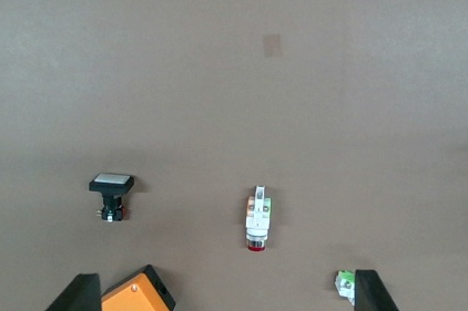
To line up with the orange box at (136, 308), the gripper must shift left.
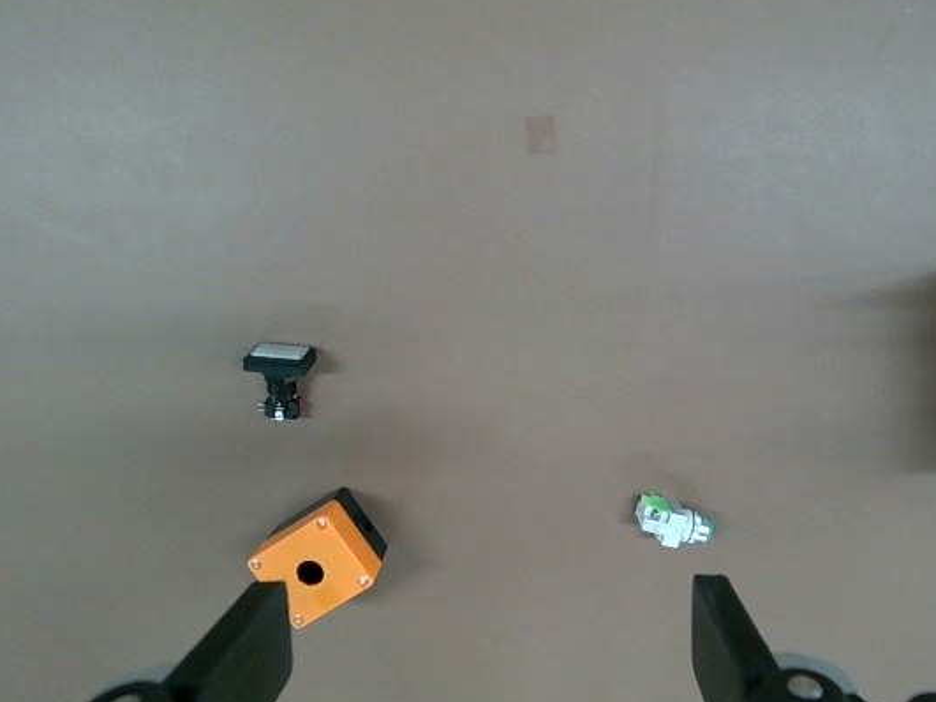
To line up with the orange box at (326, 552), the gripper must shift left.
